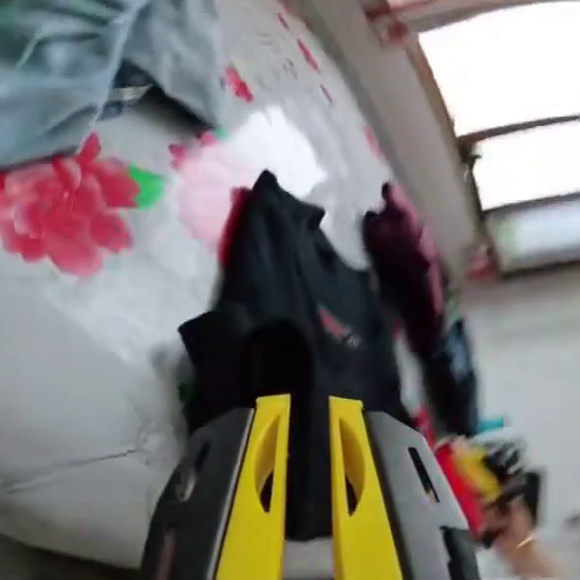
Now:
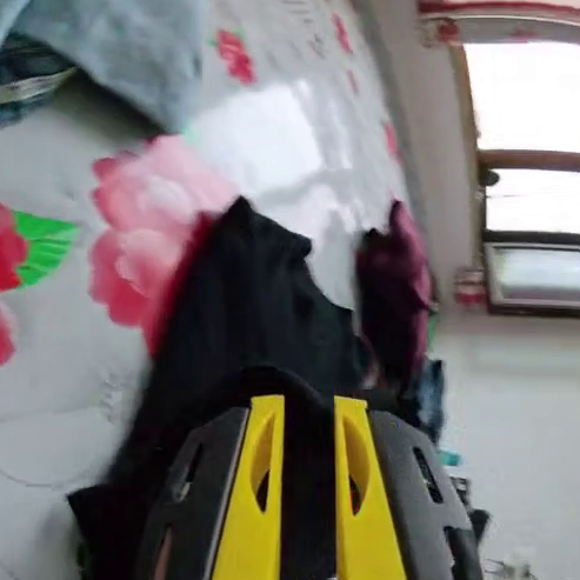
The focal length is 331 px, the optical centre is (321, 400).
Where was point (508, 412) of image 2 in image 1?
[542, 373]
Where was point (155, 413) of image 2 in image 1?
[233, 297]
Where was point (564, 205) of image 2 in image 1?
[546, 164]
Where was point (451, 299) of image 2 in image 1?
[464, 277]
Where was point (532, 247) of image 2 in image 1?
[527, 212]
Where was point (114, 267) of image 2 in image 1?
[191, 208]
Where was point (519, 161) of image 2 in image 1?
[495, 136]
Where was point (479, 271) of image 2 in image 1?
[484, 244]
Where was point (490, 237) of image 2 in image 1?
[486, 213]
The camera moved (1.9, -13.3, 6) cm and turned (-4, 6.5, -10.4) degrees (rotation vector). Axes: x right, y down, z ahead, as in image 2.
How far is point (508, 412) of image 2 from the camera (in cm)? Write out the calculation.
Match in image 1: (542, 373)
Lens distortion: too large to triangulate
Depth by eye ≈ 175.8 cm
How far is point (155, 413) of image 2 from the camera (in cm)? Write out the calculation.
Match in image 1: (233, 297)
Lens distortion: too large to triangulate
Depth by eye ≈ 20.0 cm
